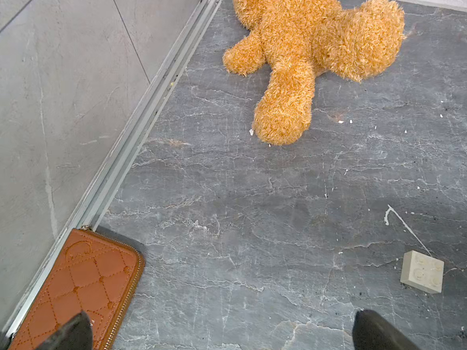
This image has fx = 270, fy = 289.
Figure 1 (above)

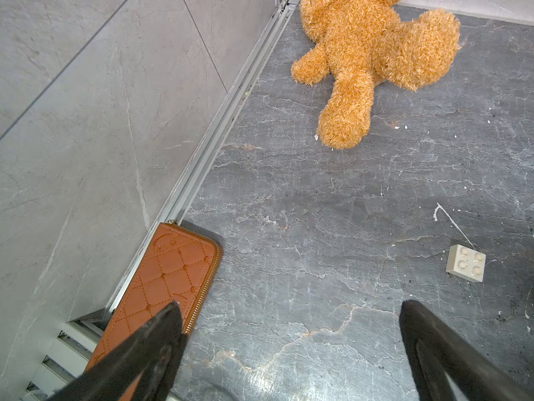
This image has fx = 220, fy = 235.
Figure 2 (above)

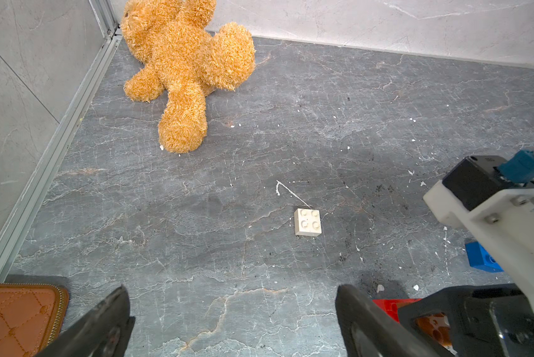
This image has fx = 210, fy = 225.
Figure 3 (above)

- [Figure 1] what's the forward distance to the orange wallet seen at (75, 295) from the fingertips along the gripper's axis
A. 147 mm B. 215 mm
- A.
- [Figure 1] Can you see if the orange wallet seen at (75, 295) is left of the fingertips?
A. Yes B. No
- A.
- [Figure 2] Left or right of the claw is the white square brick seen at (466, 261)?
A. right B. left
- A.
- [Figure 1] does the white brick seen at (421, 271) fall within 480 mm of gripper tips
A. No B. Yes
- B.
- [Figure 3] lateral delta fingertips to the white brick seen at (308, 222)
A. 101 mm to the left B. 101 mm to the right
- B.
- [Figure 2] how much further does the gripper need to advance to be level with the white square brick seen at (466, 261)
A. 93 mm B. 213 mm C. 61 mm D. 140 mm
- D.
